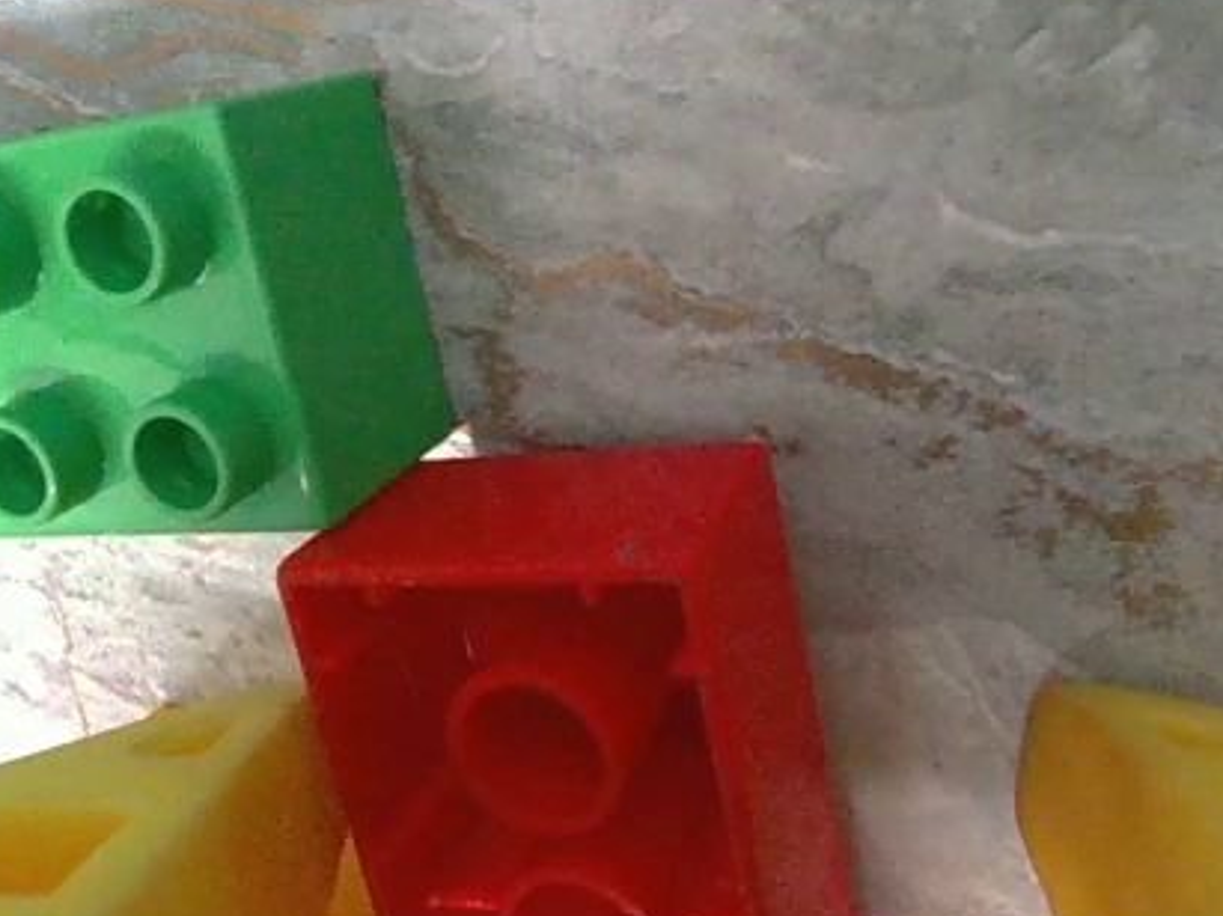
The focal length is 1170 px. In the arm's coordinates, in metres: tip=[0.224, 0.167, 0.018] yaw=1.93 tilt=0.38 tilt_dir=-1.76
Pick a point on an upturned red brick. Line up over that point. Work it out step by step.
Upturned red brick: pixel (578, 771)
Where the gripper would land: (698, 732)
Gap right in the picture ≈ -0.005 m
Gap up in the picture ≈ 0.003 m
Picture right, in the arm's axes = (cos(yaw), sin(yaw)) = (cos(1.93), sin(1.93)) = (-0.352, 0.936)
Picture up, in the arm's axes = (-sin(yaw), cos(yaw)) = (-0.936, -0.352)
Move = gap right × picture right + gap up × picture up = -0.005 × (-0.352, 0.936) + 0.003 × (-0.936, -0.352) = (-0.001, -0.006) m
New position = tip + move = (0.224, 0.167) + (-0.001, -0.006) = (0.223, 0.161) m
Distance to move = √((-0.001)² + (-0.006)²) = 0.006 m
Lined up before the move (within 0.02 m)? 0.006 < 0.02, so yes
